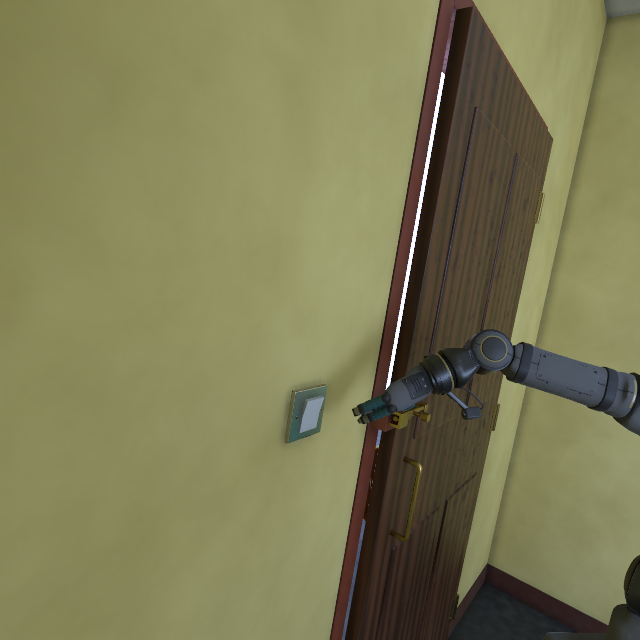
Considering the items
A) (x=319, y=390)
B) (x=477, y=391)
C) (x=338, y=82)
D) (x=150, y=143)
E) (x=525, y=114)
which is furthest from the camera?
(x=477, y=391)

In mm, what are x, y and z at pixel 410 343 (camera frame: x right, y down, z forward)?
(185, 48, 917)

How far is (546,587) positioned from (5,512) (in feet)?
8.04

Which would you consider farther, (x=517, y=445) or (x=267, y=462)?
(x=517, y=445)

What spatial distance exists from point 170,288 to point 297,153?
10.13 inches

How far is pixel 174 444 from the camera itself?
1.755 ft

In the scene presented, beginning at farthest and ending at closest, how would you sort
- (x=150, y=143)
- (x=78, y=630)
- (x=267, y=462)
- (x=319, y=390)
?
1. (x=319, y=390)
2. (x=267, y=462)
3. (x=78, y=630)
4. (x=150, y=143)

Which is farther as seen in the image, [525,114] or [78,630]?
[525,114]

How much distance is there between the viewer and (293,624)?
2.777ft

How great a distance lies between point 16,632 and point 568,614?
7.931 ft

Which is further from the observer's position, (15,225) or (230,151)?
(230,151)

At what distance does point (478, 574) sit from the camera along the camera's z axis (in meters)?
2.17

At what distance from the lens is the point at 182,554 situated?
582mm

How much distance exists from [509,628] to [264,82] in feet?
7.87

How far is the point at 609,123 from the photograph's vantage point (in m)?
1.94

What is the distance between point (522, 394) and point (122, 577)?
201.1cm

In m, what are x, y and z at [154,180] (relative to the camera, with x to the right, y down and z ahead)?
(-0.166, -0.140, 0.448)

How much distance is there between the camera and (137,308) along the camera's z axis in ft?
1.51

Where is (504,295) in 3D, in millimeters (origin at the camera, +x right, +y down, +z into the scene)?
(563, -75, 1364)

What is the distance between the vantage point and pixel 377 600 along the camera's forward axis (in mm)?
1052

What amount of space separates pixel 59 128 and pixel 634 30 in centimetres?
240.0

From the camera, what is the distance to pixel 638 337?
1.89m

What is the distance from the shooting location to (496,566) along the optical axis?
2257mm
